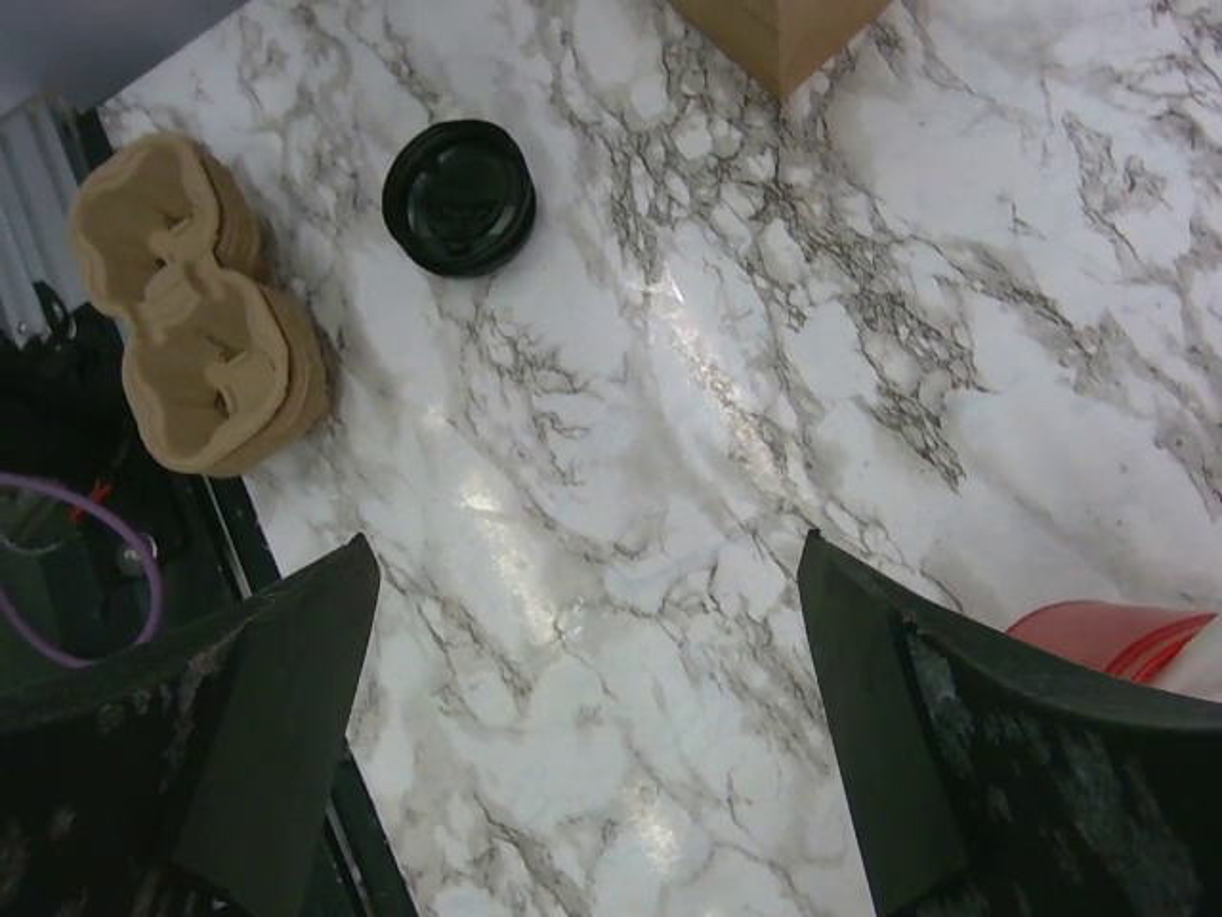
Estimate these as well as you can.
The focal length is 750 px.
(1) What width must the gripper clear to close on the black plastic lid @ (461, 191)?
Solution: About 3.6 in across.
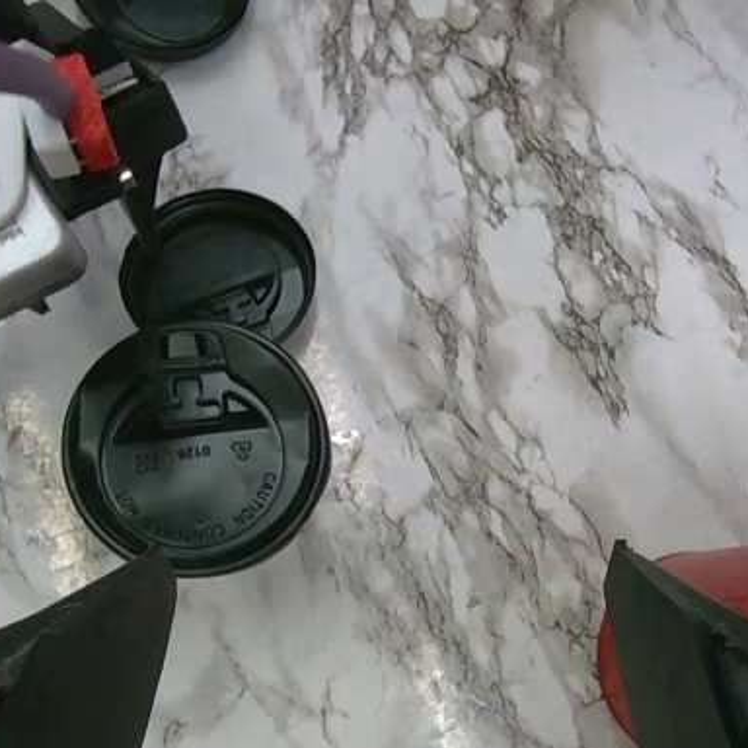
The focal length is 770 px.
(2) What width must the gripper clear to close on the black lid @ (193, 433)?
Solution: About 3.4 in across.
